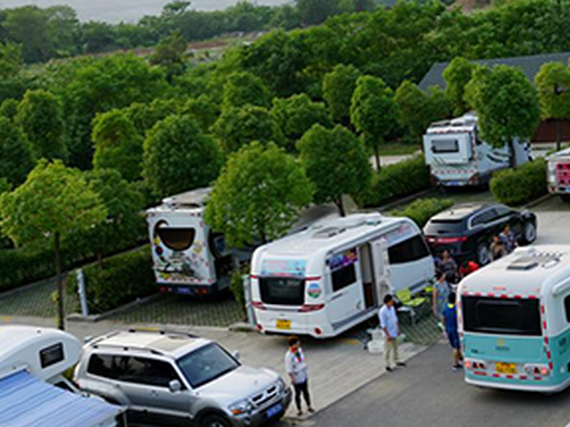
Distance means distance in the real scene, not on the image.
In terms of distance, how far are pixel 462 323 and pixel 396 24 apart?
1837 inches

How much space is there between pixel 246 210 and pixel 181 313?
3646 mm

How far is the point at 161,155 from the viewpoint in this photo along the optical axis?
1170 inches

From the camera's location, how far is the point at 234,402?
15.8 meters

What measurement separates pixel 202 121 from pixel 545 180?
16.4m

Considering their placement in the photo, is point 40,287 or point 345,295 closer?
point 345,295

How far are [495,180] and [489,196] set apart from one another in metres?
1.95

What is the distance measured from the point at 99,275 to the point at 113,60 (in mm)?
36884

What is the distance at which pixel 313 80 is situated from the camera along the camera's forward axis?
198ft

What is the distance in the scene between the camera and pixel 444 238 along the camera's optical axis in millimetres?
24662

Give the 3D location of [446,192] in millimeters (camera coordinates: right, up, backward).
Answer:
(5955, 766, -36417)

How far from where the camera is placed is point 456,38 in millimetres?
60036

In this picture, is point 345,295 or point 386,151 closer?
point 345,295

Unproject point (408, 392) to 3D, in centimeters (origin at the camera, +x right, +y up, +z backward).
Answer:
(219, -317, -1742)

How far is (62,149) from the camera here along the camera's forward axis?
43.6 metres

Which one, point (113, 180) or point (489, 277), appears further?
point (113, 180)

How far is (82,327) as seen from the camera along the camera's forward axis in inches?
984

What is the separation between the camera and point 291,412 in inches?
681

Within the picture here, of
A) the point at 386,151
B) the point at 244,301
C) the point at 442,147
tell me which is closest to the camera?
the point at 244,301

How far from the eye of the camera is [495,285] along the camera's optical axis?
1601 centimetres

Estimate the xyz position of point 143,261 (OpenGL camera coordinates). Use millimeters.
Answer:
(-3855, -1321, -26798)

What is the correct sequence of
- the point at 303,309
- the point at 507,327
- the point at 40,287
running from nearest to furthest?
1. the point at 507,327
2. the point at 303,309
3. the point at 40,287

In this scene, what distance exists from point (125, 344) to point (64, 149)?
27.8 m
